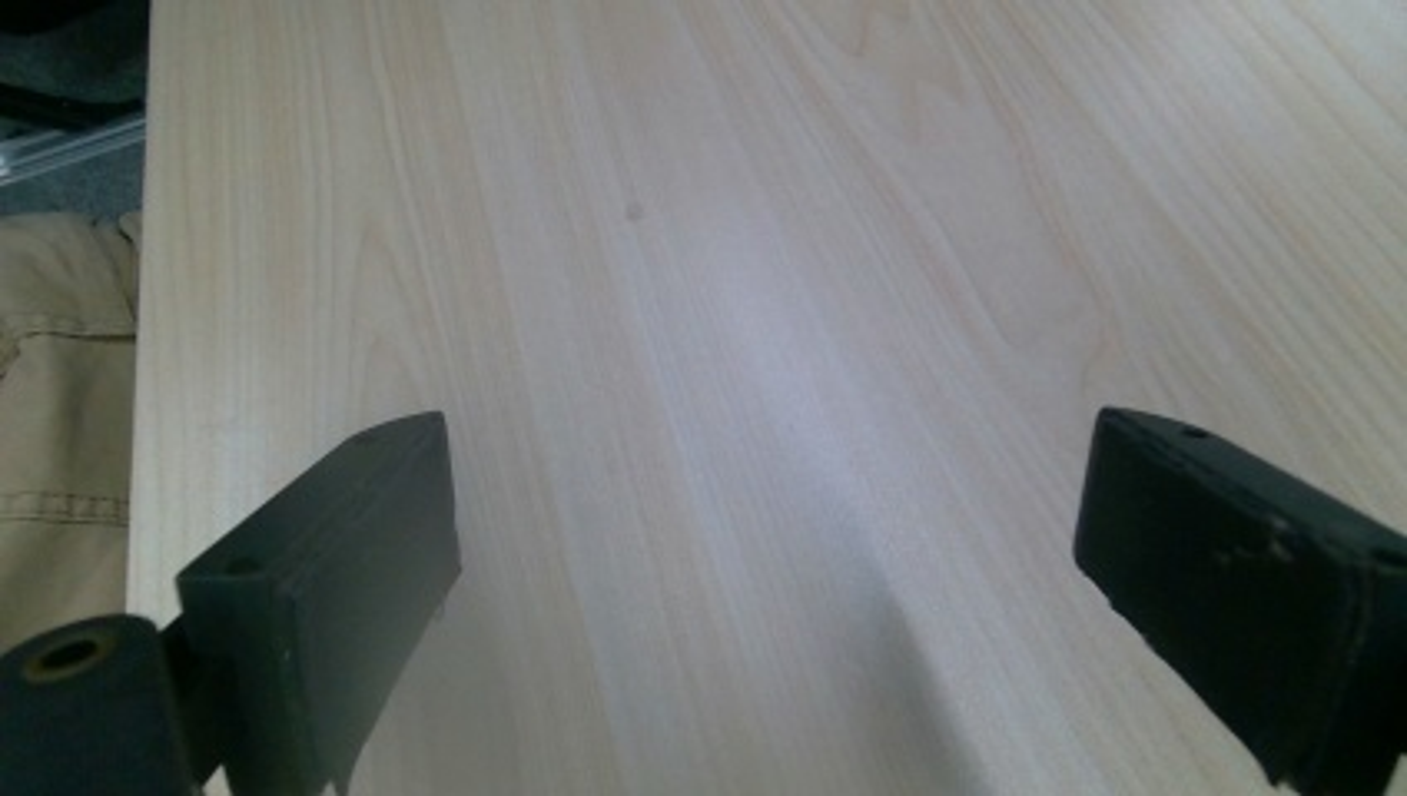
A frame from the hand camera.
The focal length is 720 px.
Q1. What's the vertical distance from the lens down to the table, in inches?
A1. The camera is at 6.7 inches.

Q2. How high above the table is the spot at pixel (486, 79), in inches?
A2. It's 0.0 inches up.

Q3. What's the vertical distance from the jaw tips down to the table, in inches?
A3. I'd estimate 2.5 inches.

